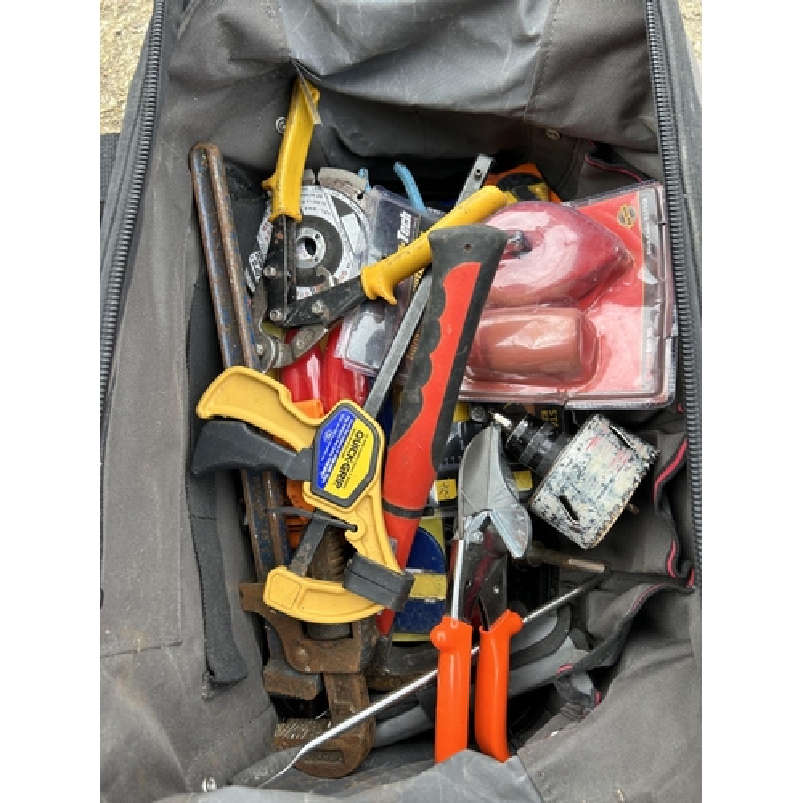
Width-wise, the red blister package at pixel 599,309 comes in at 189 mm.
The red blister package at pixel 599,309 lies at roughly 1128 mm from the camera.
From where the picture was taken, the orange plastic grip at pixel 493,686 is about 1074 mm away.
